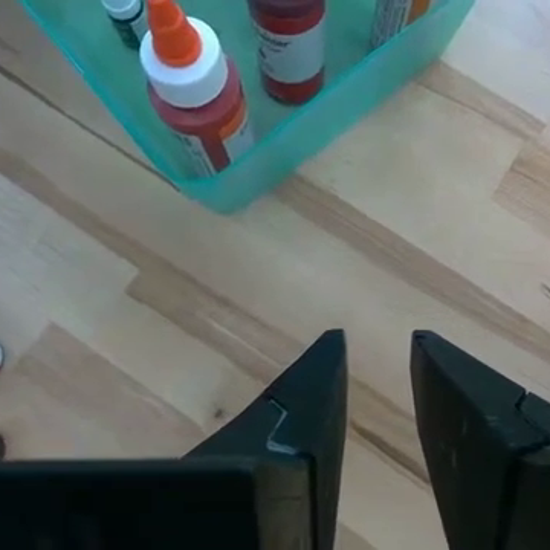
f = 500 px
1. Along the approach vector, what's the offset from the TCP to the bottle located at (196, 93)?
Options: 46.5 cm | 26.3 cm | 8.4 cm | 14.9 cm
8.4 cm
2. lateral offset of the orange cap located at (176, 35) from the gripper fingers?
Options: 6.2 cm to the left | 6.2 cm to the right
6.2 cm to the left
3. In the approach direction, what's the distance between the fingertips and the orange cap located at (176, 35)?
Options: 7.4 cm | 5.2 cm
7.4 cm
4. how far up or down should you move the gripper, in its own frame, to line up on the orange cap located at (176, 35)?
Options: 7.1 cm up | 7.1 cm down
7.1 cm up
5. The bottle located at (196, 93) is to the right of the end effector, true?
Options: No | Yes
No
